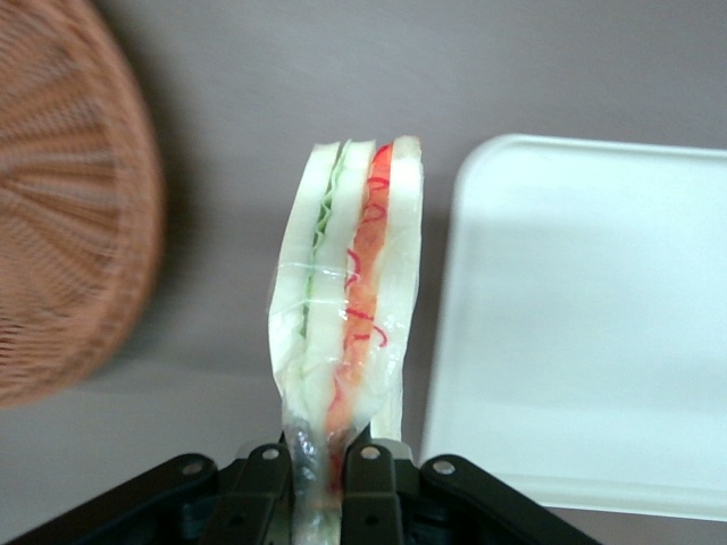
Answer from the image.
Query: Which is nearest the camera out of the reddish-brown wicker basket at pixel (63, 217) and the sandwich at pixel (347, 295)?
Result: Going with the sandwich.
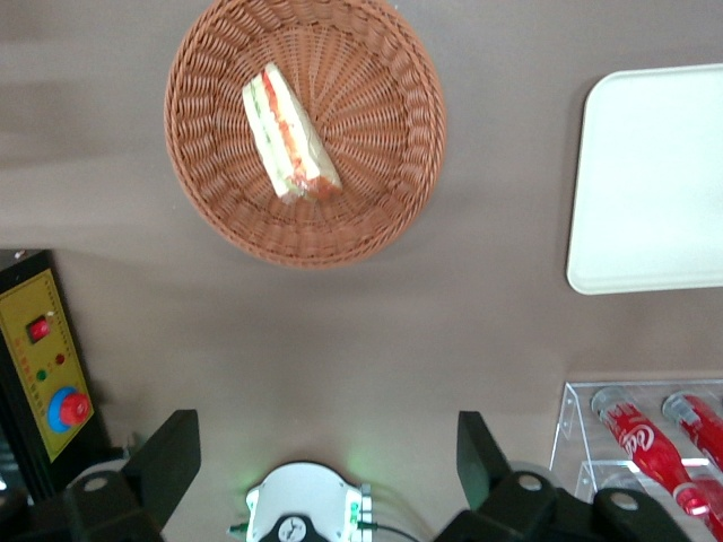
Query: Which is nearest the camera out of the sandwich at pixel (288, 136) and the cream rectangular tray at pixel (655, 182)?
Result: Going with the sandwich.
